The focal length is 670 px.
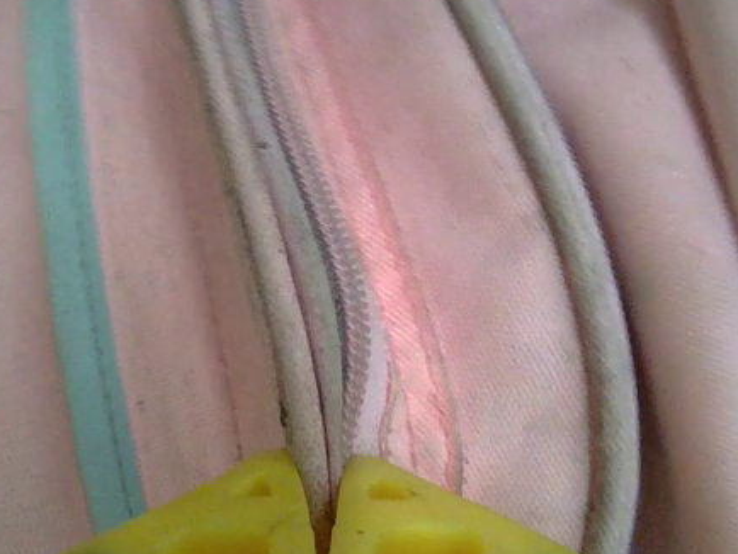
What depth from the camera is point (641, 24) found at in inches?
4.79

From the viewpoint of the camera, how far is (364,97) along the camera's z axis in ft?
0.390

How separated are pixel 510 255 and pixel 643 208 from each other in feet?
0.075

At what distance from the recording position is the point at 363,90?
0.119 metres

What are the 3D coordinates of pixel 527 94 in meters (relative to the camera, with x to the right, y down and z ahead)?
(0.026, -0.031, 0.114)

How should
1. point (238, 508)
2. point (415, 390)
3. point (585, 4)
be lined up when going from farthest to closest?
1. point (585, 4)
2. point (415, 390)
3. point (238, 508)

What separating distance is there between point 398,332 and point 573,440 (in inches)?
1.21

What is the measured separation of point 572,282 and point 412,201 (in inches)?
1.12

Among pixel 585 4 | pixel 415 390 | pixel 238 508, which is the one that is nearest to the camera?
pixel 238 508

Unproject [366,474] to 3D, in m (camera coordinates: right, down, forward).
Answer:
(0.000, 0.025, 0.087)

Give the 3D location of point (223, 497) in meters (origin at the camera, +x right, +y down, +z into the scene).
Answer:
(-0.017, 0.025, 0.077)

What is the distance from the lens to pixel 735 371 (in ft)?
0.340

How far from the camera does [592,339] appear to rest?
107mm

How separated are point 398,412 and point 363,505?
23 mm

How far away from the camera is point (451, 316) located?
10.9 centimetres

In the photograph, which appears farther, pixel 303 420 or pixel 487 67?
pixel 487 67

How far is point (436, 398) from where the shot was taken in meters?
0.104

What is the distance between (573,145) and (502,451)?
5.3cm

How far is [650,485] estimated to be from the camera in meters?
0.111

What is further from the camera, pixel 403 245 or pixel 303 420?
pixel 403 245

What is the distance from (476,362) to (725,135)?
2.14 inches

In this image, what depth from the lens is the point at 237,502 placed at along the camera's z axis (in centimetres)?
7.6

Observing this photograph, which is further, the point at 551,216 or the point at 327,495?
the point at 551,216
